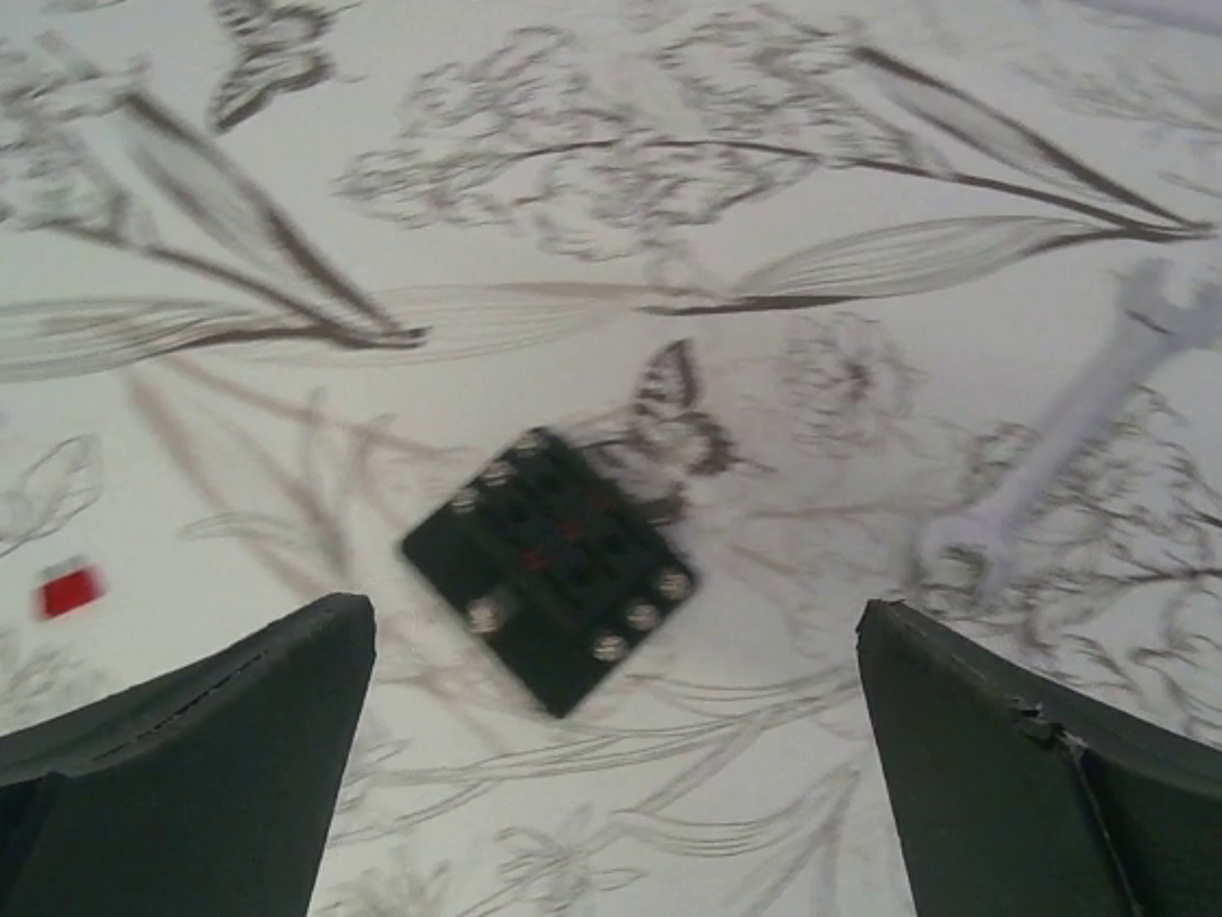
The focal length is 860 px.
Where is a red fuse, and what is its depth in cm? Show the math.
Position in the image: (70, 584)
Edge pixels: (38, 600), (96, 575)
Span in the image = √((96 - 38)² + (600 - 575)²) = 63 px
Actual span ≈ 2.1 cm
Depth = focal length × actual span / span in the image = 860 × 2.1 / 63 = 28.7 cm
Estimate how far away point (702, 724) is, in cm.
28.4
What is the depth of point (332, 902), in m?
0.26
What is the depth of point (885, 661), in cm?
13.9
